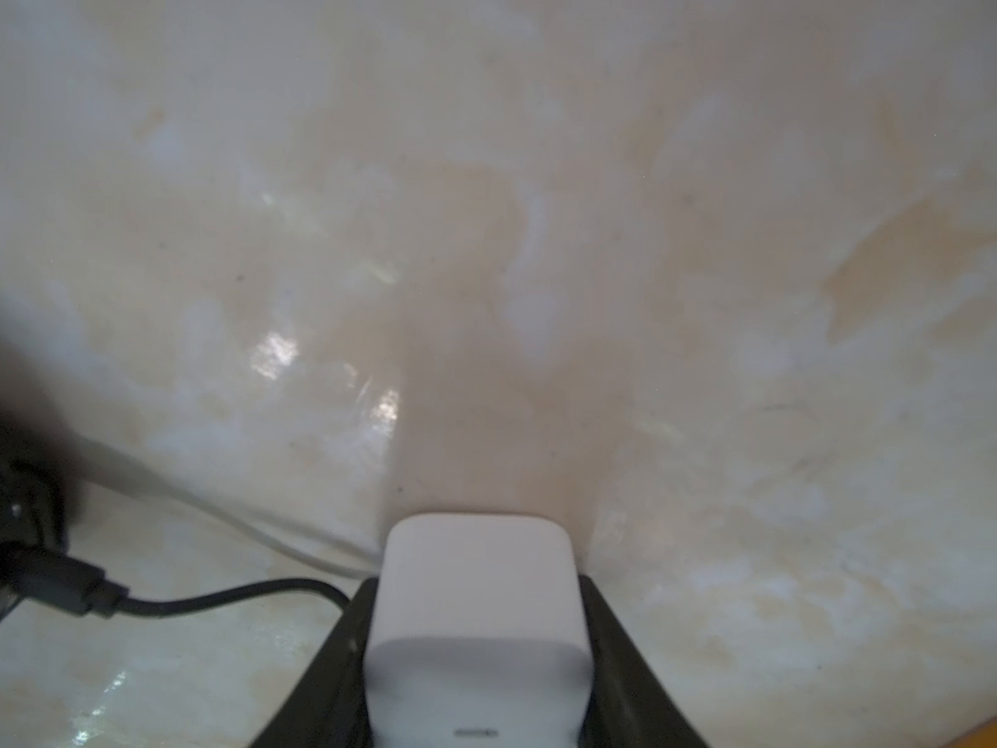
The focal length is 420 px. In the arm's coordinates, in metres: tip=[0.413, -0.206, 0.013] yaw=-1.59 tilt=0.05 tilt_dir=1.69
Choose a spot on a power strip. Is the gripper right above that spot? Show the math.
Power strip: at (472, 603)
Going straight down, the gripper lands at: (479, 602)
Offset right in the picture ≈ -0.001 m
Offset up in the picture ≈ 0.022 m
Picture right, in the arm's axes = (cos(yaw), sin(yaw)) = (cos(-1.59), sin(-1.59)) = (-0.019, -1.000)
Picture up, in the arm's axes = (-sin(yaw), cos(yaw)) = (1.000, -0.019)
Move = offset right × picture right + offset up × picture up = -0.001 × (-0.019, -1.000) + 0.022 × (1.000, -0.019) = (0.022, 0.001) m
Target = tip + move = (0.413, -0.206) + (0.022, 0.001) = (0.435, -0.205) m
Length of the move = √(0.022² + 0.001²) = 0.022 m
Lined up (within 0.02 m)? 0.022 ≥ 0.02, so no
